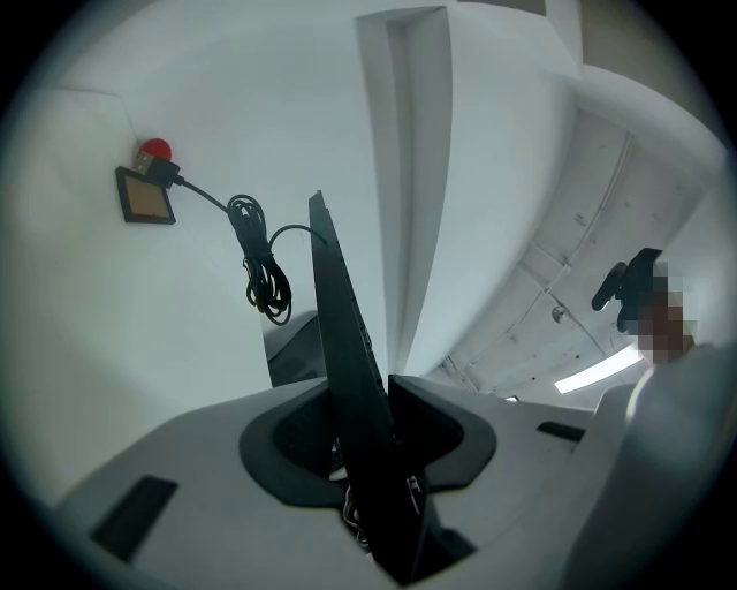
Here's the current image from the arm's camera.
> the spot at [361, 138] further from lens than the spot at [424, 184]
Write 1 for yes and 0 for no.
0
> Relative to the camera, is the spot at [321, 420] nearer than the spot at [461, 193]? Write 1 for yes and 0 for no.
1
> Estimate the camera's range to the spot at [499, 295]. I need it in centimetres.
The spot at [499, 295] is at a depth of 69.5 centimetres.
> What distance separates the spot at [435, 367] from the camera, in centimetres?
Seen from the camera, the spot at [435, 367] lies at a depth of 129.1 centimetres.
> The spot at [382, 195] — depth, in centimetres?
The image puts the spot at [382, 195] at a depth of 36.2 centimetres.
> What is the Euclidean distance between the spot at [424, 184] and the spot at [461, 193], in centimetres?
Measured in 3D, the distance from the spot at [424, 184] to the spot at [461, 193] is 10.1 centimetres.
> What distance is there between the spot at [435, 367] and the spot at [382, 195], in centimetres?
The spot at [382, 195] lies at a distance from the spot at [435, 367] of about 133.4 centimetres.
